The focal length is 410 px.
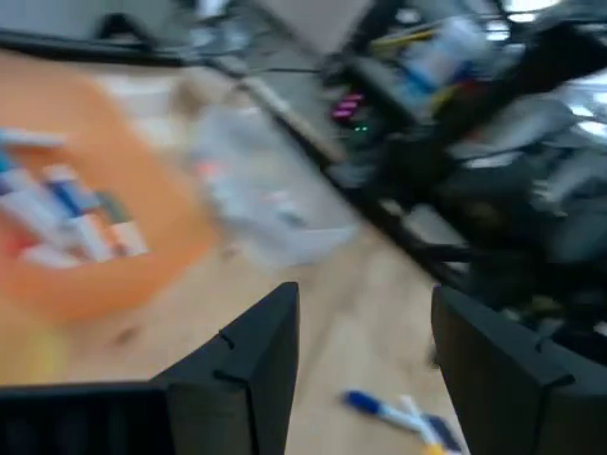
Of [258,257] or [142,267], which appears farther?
[258,257]

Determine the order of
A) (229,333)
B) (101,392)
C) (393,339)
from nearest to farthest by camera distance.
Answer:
(101,392), (229,333), (393,339)

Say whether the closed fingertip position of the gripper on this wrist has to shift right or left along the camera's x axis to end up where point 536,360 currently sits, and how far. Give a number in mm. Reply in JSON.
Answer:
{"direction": "right", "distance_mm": 20}

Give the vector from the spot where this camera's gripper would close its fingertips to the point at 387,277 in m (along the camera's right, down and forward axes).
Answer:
(0.101, 0.051, 0.464)

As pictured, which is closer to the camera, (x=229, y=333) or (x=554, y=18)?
(x=229, y=333)

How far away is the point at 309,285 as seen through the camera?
0.437 meters

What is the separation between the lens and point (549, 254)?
0.220 meters

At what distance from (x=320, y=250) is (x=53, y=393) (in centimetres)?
41.9

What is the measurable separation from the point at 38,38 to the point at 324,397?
0.447 metres

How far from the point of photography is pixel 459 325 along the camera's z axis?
0.279ft

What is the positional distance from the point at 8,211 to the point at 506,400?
0.304m

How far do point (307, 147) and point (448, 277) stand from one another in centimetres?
33.2

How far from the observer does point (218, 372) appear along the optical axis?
0.062 meters

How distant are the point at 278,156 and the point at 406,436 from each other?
355mm

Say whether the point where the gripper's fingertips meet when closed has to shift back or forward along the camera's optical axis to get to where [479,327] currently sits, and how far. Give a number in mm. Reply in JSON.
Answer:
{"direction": "back", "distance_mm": 32}

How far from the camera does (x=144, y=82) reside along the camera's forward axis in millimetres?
528

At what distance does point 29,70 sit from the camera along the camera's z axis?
312 mm

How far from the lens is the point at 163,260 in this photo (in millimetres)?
326

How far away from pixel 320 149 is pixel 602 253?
569 mm

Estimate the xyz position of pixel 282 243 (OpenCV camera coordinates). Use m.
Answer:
(-0.019, 0.015, 0.399)

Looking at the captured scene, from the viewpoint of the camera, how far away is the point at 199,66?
606mm

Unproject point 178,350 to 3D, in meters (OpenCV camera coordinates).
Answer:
(-0.083, 0.082, 0.279)

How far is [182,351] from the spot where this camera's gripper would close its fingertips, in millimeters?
207

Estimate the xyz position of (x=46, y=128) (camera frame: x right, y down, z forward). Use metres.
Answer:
(-0.203, -0.079, 0.338)

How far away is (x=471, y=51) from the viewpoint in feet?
2.811

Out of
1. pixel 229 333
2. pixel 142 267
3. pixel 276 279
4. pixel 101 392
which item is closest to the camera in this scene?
pixel 101 392

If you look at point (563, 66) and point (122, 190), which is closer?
point (122, 190)
